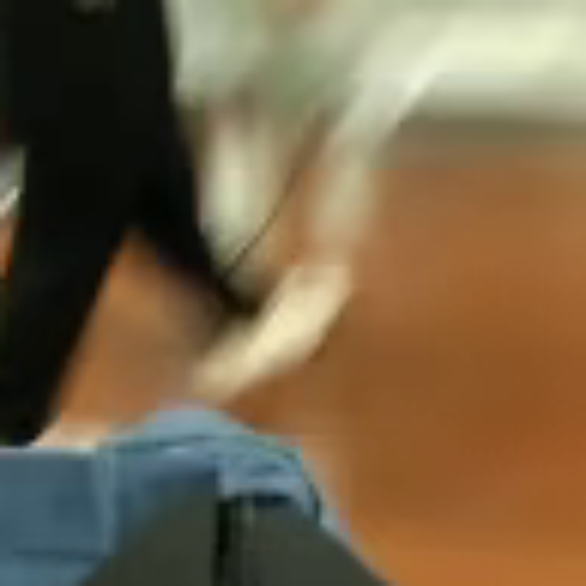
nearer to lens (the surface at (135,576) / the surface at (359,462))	the surface at (135,576)
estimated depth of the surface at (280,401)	114.6 centimeters
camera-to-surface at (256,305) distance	118.7 centimeters
